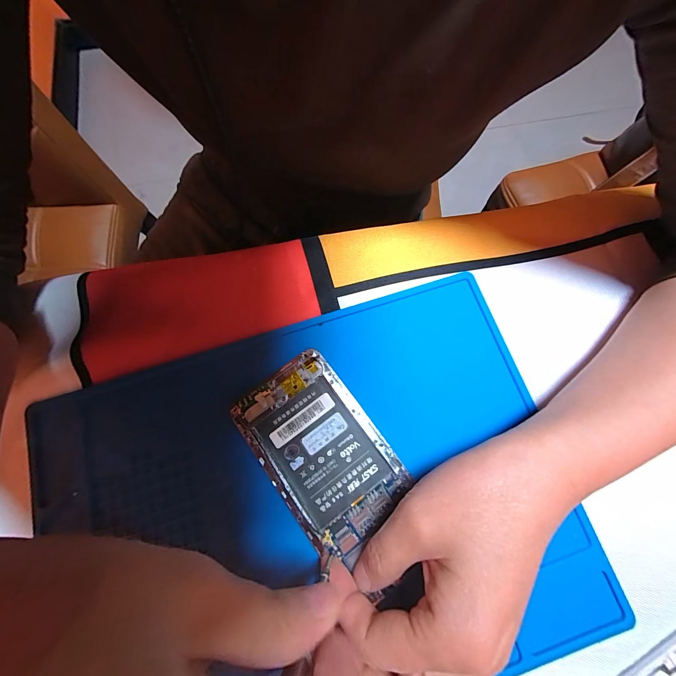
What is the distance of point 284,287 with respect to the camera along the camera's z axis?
22.1cm

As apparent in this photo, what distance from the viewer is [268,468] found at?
0.182 m

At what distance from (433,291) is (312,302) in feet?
0.296

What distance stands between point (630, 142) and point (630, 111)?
0.515 feet

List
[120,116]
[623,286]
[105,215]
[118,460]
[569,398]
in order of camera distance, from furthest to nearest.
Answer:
1. [120,116]
2. [105,215]
3. [623,286]
4. [118,460]
5. [569,398]

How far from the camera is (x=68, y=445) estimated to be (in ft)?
0.616

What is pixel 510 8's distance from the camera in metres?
0.125

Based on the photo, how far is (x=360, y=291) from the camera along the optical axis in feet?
0.724

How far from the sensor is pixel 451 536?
4.98 inches

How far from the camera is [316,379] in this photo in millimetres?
197

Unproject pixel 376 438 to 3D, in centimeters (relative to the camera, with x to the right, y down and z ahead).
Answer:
(2.4, 6.3, 18.5)

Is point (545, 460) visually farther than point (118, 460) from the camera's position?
No

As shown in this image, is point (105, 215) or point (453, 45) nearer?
point (453, 45)

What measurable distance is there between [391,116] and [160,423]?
0.801 feet

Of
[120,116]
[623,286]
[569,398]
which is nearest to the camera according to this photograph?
[569,398]

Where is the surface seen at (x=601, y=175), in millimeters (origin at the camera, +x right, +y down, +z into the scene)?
(527, -326, 593)

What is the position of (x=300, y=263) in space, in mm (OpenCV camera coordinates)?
(-28, -57, 226)

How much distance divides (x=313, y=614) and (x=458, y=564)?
0.198 feet

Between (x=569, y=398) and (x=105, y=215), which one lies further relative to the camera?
(x=105, y=215)

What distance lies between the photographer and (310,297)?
0.219m

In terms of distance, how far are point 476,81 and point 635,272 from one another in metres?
0.185

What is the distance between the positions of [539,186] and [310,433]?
0.709 m

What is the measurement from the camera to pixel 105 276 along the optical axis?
0.740ft
